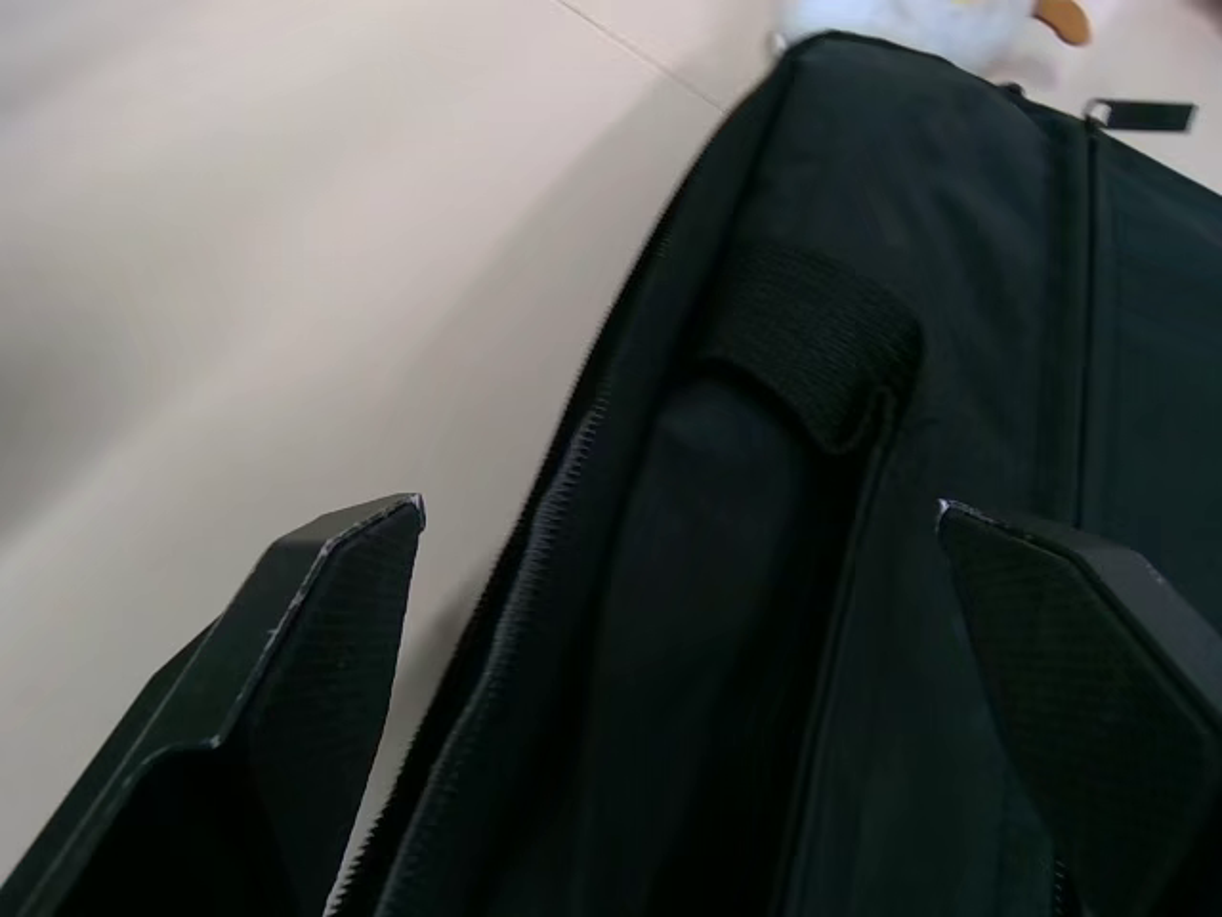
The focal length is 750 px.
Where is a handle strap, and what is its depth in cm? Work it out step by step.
Position in the image: (812, 344)
Edge pixels: (728, 273), (898, 406)
Apparent size = √((898 − 728)² + (406 − 273)²) = 216 px
Actual size ≈ 4.5 cm
Depth = focal length × actual size / apparent size = 750 × 4.5 / 216 = 15.6 cm
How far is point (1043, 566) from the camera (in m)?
0.08
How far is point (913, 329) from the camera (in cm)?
15.9
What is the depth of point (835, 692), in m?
0.12
